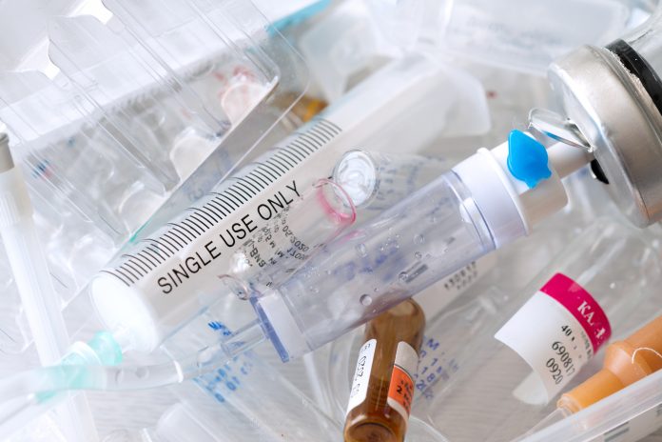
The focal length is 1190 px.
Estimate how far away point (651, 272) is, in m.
0.322
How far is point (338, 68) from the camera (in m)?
0.364
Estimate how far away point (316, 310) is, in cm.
29.2
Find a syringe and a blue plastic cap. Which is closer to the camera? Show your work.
Syringe: at (243, 209), depth ≈ 30.2 cm
Blue plastic cap: at (527, 159), depth ≈ 27.5 cm
Depths: 27.5 < 30.2
Closer: blue plastic cap
